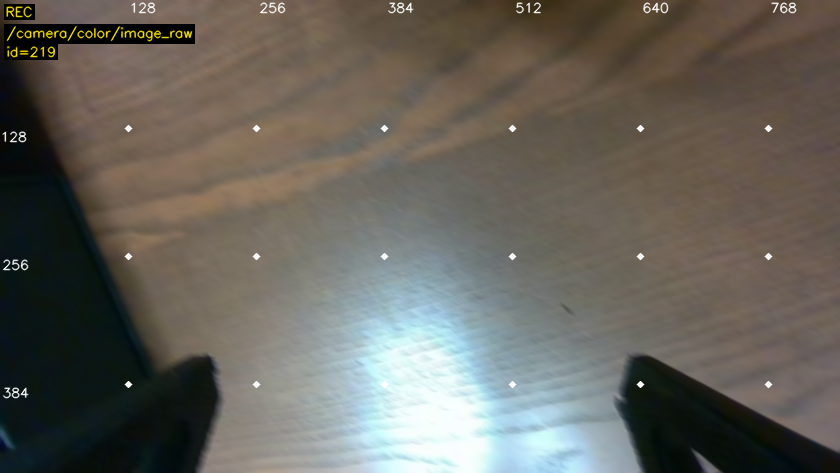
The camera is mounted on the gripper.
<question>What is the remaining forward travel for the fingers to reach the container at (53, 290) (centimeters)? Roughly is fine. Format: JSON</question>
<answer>{"estimate_cm": 12}</answer>
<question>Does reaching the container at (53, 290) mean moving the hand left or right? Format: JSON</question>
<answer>{"estimate": "left"}</answer>
